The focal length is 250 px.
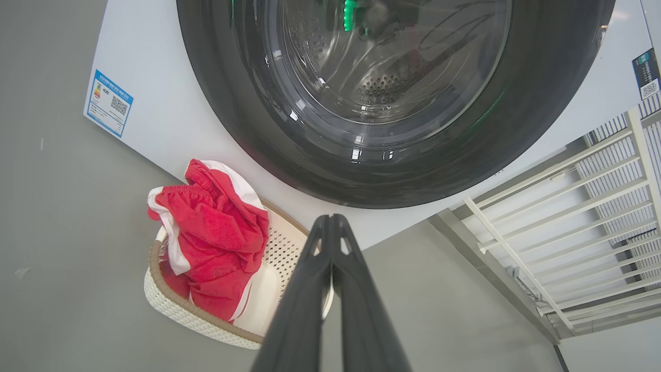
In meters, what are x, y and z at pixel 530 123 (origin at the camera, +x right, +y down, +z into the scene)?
(0.249, -0.071, 0.309)

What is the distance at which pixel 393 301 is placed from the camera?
0.909 meters

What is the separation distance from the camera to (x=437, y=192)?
0.390m

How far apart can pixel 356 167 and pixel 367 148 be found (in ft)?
0.119

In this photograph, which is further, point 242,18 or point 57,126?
point 57,126

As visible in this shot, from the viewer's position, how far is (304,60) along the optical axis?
0.373m

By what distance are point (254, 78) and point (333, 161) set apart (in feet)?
0.553

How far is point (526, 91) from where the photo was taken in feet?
0.972

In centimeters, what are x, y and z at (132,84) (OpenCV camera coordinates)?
(-31.3, -15.3, 39.1)

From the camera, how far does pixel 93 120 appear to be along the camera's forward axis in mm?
440

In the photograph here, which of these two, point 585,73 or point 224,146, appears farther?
point 224,146

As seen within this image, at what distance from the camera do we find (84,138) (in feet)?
1.499

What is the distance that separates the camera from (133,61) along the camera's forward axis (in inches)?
14.52

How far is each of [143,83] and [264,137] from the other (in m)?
0.212

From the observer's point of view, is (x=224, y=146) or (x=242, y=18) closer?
(x=242, y=18)

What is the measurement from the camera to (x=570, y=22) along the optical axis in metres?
0.244

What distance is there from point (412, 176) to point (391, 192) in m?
0.043

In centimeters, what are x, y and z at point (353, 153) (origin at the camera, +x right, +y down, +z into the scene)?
(3.8, -4.3, 41.3)

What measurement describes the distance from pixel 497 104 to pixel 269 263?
0.489m

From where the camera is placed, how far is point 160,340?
1.253 ft

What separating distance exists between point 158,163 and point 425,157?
481 millimetres
